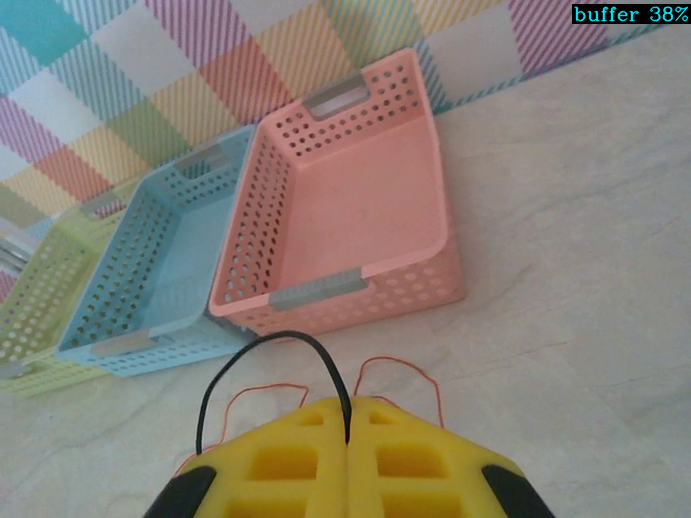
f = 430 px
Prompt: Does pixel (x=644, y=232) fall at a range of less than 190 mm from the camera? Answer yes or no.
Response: No

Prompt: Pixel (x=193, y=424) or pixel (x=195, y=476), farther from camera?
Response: Pixel (x=193, y=424)

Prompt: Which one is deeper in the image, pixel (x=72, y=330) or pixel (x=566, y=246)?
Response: Pixel (x=72, y=330)

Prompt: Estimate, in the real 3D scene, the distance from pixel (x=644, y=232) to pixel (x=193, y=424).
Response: Approx. 417 mm

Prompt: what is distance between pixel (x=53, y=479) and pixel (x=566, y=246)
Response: Approx. 564 mm

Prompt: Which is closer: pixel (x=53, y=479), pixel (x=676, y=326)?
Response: Pixel (x=676, y=326)

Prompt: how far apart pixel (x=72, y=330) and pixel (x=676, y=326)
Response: Approx. 543 mm

